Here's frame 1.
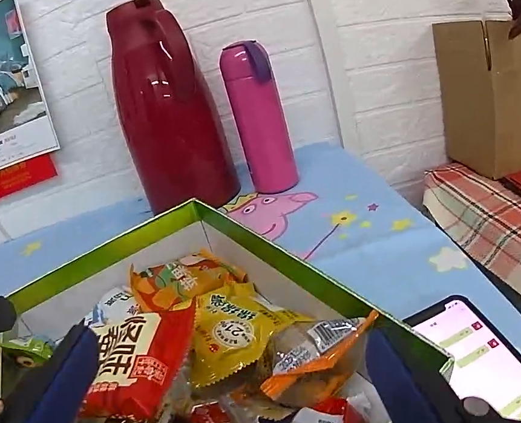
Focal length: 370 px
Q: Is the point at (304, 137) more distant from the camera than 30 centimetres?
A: Yes
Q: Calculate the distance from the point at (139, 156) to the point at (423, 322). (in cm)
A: 40
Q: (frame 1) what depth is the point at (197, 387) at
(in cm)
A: 19
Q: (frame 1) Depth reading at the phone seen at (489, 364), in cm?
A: 18
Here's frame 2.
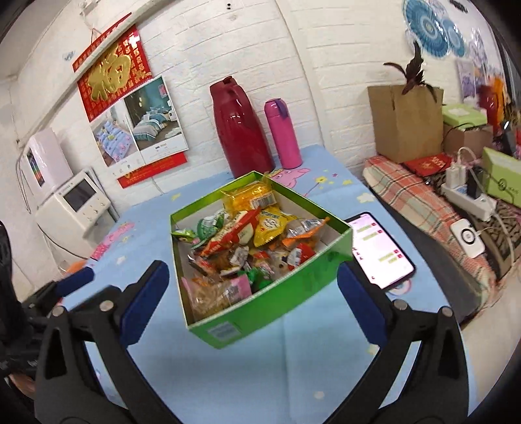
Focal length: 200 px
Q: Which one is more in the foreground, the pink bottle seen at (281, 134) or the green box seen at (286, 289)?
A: green box
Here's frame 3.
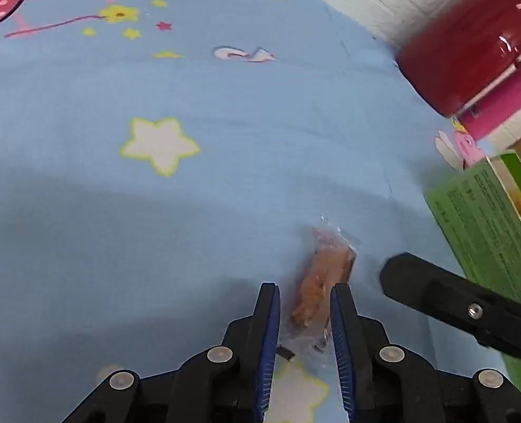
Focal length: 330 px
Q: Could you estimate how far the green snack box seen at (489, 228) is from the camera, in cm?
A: 22
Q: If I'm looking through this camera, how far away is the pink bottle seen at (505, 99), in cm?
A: 41
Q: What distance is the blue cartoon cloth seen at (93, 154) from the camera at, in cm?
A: 14
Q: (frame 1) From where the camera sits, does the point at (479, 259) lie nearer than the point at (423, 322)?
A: No
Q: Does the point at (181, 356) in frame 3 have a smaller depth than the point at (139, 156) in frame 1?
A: Yes
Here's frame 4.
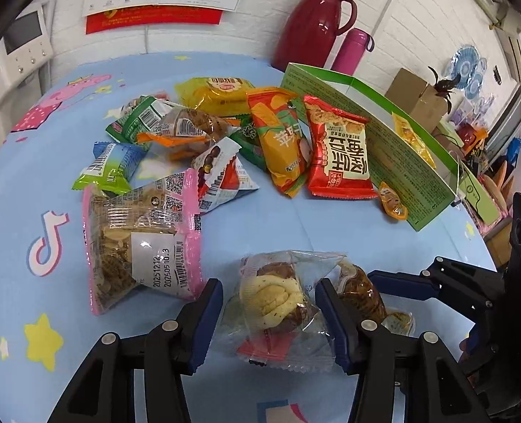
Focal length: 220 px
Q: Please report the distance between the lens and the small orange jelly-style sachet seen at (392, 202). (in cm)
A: 21
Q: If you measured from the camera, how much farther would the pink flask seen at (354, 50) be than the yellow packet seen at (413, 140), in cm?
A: 17
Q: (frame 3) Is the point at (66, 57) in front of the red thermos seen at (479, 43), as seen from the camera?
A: Yes
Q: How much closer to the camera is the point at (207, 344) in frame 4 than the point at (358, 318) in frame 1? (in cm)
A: 11
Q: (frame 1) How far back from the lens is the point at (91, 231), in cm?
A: 54
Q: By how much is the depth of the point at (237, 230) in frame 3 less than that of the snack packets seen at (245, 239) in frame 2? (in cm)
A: 12
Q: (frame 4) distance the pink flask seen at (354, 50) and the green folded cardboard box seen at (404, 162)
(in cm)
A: 45
